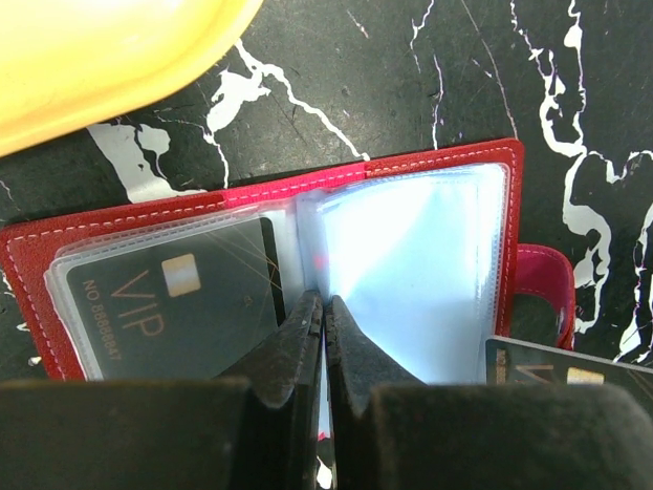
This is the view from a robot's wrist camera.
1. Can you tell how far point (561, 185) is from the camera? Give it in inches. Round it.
Around 7 inches.
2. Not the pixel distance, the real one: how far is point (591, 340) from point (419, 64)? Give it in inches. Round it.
About 6 inches apart.
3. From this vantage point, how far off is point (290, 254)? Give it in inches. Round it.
Point (290, 254) sits about 5 inches away.
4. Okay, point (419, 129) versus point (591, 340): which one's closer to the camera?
Pretty sure it's point (419, 129).
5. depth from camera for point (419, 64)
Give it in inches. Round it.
Point (419, 64) sits about 5 inches away.
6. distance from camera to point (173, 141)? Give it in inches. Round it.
5 inches.
